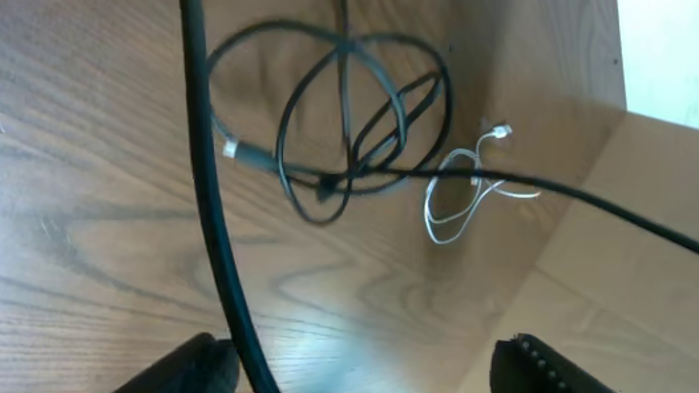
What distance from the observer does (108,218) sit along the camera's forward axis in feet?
0.902

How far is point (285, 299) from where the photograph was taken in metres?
0.422

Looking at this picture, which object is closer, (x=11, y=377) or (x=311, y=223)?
(x=11, y=377)

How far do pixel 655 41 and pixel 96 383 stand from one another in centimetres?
87.9

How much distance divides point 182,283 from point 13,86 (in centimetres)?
17.1

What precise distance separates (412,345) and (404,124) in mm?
402

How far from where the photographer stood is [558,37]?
0.577 metres

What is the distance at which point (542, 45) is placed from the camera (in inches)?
21.82

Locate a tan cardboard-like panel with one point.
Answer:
[697,193]

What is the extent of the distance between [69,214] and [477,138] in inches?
17.34

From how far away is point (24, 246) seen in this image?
25.0 cm

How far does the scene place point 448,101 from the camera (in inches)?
18.27

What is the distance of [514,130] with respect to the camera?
0.603m

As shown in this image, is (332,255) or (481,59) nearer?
(332,255)

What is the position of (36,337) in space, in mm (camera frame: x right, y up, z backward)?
(-197, -89, -276)

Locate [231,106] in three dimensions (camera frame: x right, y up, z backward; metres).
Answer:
(-0.080, 0.061, -0.299)

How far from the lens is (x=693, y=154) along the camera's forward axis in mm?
831

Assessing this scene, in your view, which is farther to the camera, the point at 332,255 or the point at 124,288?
the point at 332,255
